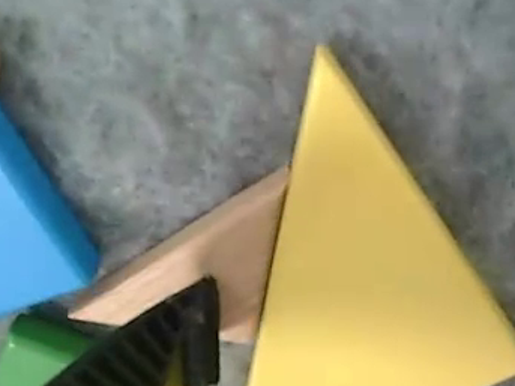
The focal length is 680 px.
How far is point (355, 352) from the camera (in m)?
0.119
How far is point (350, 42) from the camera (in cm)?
10.5
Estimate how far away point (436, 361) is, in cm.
11.9
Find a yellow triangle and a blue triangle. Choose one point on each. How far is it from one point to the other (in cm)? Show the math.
Yellow triangle: pixel (365, 271), depth ≈ 11.2 cm
Blue triangle: pixel (6, 226), depth ≈ 11.3 cm
Gap across the image ≈ 6.0 cm
Depth gap = 11.3 - 11.2 = 0.1 cm
Distance = √(gap across the image² + depth gap²) = √(6.0² + 0.1²) = 6.0 cm
